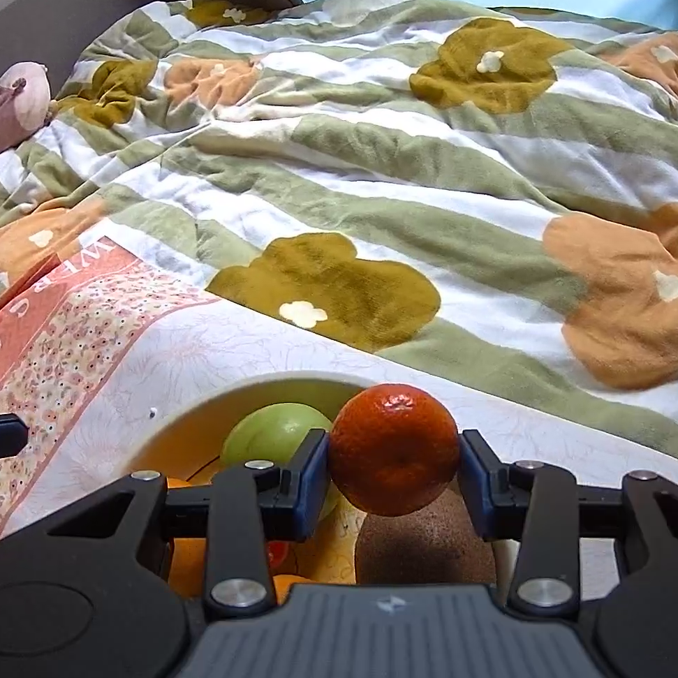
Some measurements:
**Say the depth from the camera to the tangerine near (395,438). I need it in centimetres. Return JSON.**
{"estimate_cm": 12.5}

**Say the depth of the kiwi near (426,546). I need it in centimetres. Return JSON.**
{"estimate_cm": 17.0}

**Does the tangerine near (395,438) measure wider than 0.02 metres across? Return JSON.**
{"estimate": true}

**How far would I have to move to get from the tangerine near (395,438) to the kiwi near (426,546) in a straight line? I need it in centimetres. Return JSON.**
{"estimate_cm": 6.8}

